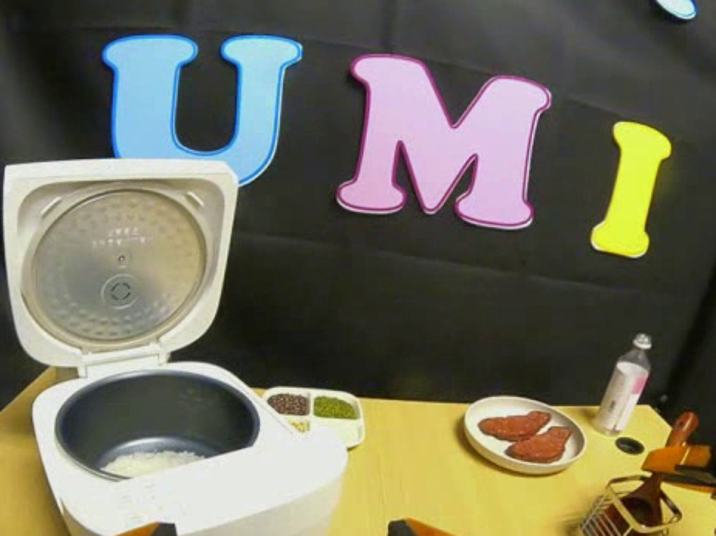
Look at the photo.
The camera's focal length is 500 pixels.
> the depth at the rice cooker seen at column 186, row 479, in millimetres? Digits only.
319
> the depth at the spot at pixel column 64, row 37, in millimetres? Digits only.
669
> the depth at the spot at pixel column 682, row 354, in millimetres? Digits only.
1048
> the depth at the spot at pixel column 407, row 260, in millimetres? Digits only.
867
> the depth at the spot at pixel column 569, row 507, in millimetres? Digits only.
557
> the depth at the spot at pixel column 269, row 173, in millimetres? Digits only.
795
